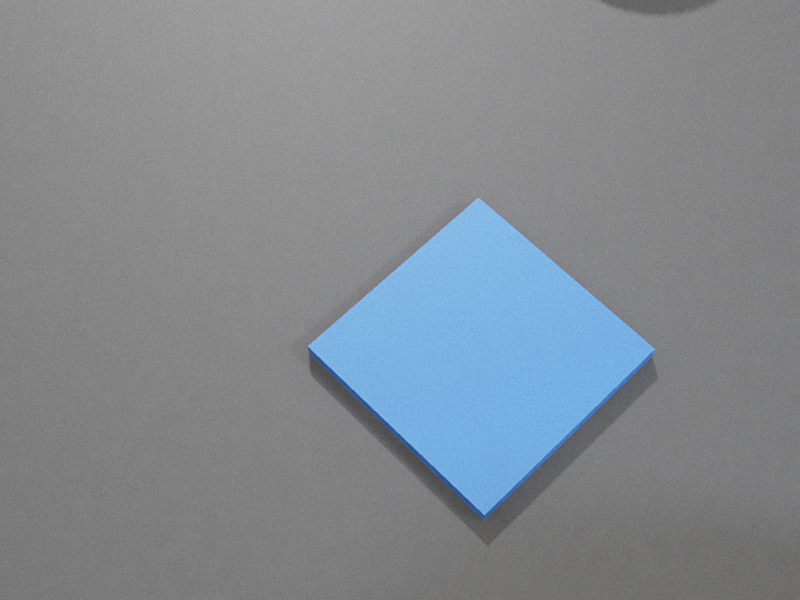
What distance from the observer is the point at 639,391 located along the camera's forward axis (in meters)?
0.309

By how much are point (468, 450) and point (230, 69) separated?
0.116m

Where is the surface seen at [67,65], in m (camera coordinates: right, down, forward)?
(-0.082, -0.058, 0.347)

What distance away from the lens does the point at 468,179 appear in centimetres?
33.3

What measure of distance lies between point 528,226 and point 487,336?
0.105 ft

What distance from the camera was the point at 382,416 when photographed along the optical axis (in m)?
0.302

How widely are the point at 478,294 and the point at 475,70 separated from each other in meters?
0.064

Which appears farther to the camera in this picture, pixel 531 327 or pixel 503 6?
pixel 503 6

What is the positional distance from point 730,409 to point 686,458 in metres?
0.016

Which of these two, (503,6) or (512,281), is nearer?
(512,281)

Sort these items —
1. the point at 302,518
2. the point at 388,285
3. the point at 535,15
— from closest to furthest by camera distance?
the point at 302,518 → the point at 388,285 → the point at 535,15

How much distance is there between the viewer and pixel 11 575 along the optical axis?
0.291 m

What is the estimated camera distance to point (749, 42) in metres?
0.350

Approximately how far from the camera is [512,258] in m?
0.319

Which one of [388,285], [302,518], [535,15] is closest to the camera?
[302,518]

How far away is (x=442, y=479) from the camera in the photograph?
299 mm

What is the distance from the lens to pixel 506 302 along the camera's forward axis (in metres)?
0.314

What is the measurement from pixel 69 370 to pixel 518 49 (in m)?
0.135

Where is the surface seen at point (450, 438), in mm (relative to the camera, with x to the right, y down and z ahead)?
(11, 30, 300)

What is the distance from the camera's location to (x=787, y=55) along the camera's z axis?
0.349 metres

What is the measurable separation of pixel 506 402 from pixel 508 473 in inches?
0.63

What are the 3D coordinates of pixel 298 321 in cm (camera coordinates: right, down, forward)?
(-2.3, 0.5, 31.6)
